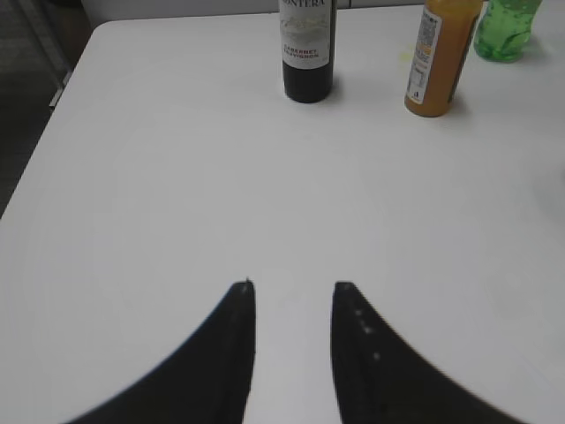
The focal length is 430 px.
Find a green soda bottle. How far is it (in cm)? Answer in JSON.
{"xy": [505, 28], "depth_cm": 51.4}
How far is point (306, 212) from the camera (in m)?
0.422
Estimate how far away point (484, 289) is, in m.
0.358
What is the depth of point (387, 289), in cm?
36.4
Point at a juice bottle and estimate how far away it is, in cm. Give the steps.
Position in the image: (448, 19)
Edges: (416, 46), (464, 62)
Span in pixels = sqrt((464 - 416)^2 + (62 - 46)^2) = 51 px
Physical span: about 5.1 cm
Depth = focal length * physical span / span in pixels = 430 * 5.1 / 51 = 43.0 cm
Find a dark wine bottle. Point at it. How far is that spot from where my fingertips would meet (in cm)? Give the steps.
Where the fingertips would meet: at (293, 316), depth: about 12.0 cm
Dark wine bottle: at (306, 19), depth: about 43.4 cm
Ahead = object depth - fingertip depth = 43.4 - 12.0 = 31.4 cm
Right of the fingertips: about 1.9 cm
Down from the fingertips: about -21.1 cm
Straight-line distance = sqrt(ahead^2 + right^2 + down^2) = sqrt(31.4^2 + 1.9^2 + (-21.1)^2) = 37.9 cm
